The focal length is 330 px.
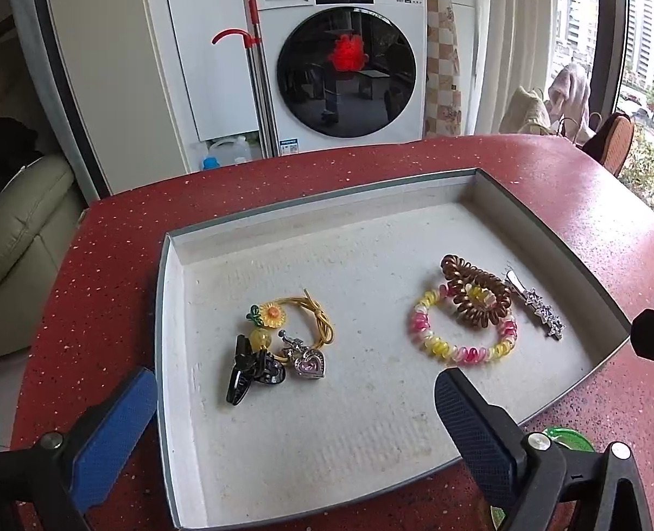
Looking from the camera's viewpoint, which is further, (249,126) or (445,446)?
(249,126)

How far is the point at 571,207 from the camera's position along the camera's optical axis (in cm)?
31.2

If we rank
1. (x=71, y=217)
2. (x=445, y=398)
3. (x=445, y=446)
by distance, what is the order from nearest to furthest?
(x=445, y=398)
(x=445, y=446)
(x=71, y=217)

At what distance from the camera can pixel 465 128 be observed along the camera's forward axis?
1.33 metres

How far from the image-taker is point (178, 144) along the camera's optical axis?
806 millimetres

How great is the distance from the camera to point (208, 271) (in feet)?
0.84

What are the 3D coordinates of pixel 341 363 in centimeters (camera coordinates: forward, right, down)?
(19.4, 0.9, 5.8)

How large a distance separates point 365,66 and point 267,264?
1040mm

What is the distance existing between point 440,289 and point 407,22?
112.8cm

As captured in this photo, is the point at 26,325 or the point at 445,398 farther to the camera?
the point at 26,325

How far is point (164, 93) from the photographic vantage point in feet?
2.28

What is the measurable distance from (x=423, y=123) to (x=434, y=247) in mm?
1141

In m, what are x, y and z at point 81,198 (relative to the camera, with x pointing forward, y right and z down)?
(0.861, -0.790, -0.227)

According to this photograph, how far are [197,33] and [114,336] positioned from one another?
105.2cm

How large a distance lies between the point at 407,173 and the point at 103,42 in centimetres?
78.7

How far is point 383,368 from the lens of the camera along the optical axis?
190mm

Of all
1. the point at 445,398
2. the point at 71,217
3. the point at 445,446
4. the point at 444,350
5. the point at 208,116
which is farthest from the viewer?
the point at 208,116

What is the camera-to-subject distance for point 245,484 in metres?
0.14

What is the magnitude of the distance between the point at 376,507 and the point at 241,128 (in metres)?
1.21

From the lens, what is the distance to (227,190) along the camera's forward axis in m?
0.35

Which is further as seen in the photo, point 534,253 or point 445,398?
point 534,253

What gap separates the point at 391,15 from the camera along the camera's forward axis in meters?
0.89

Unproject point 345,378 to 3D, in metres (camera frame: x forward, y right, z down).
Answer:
(0.187, 0.012, 0.065)
